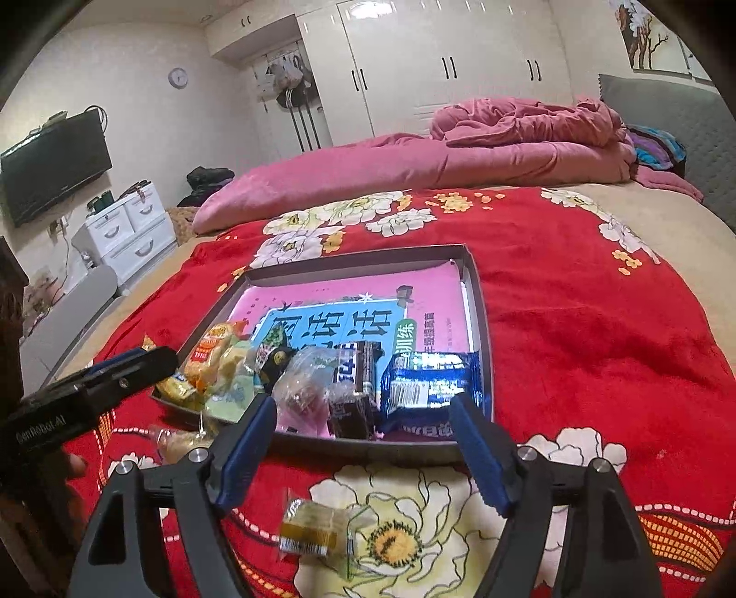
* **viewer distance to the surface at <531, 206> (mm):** 366
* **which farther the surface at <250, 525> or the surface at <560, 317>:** surface at <560, 317>
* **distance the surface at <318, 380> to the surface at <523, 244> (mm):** 282
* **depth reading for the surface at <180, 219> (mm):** 1430
